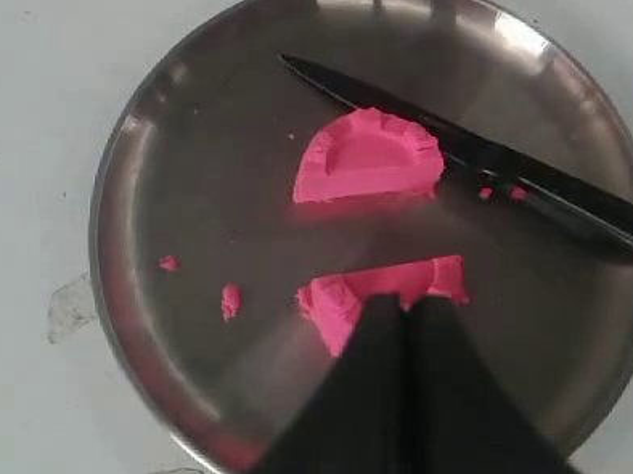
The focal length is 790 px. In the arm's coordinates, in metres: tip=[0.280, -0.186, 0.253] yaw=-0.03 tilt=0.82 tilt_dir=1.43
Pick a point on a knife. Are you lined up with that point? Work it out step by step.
Knife: pixel (566, 198)
Going straight down, the gripper lands at: (337, 465)
Offset right in the image ≈ 0.105 m
Offset up in the image ≈ 0.117 m
Image right, in the arm's axes = (cos(yaw), sin(yaw)) = (cos(-0.03), sin(-0.03)) = (1.000, -0.030)
Image up, in the arm's axes = (-sin(yaw), cos(yaw)) = (0.030, 1.000)
Move = offset right * image right + offset up * image up = 0.105 * (1.000, -0.030) + 0.117 * (0.030, 1.000) = (0.109, 0.114) m
Goal = tip + move = (0.280, -0.186) + (0.109, 0.114) = (0.389, -0.072) m
Length of the move = sqrt(0.109^2 + 0.114^2) = 0.158 m
Lined up (within 0.02 m)? 0.158 >= 0.02, so no
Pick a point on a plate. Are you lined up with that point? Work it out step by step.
Plate: pixel (212, 134)
Going straight down, the gripper lands at: (337, 465)
Offset right in the image ≈ -0.065 m
Offset up in the image ≈ 0.147 m
Image right, in the arm's axes = (cos(yaw), sin(yaw)) = (cos(-0.03), sin(-0.03)) = (1.000, -0.030)
Image up, in the arm's axes = (-sin(yaw), cos(yaw)) = (0.030, 1.000)
Move = offset right * image right + offset up * image up = -0.065 * (1.000, -0.030) + 0.147 * (0.030, 1.000) = (-0.061, 0.149) m
Goal = tip + move = (0.280, -0.186) + (-0.061, 0.149) = (0.219, -0.037) m
Length of the move = sqrt((-0.061)^2 + 0.149^2) = 0.161 m
Lined up (within 0.02 m)? 0.161 >= 0.02, so no
